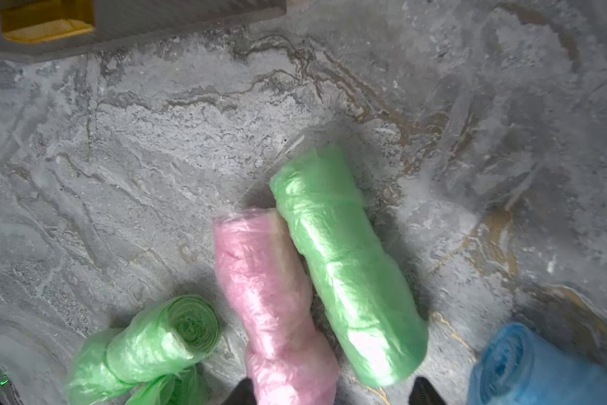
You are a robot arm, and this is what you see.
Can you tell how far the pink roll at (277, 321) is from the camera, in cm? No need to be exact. 16 centimeters.
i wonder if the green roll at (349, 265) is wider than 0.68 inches Yes.
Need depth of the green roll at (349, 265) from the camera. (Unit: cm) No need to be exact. 14 centimeters.
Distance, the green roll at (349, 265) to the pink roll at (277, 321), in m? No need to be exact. 0.05 meters.
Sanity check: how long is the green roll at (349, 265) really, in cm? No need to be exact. 10 centimeters.
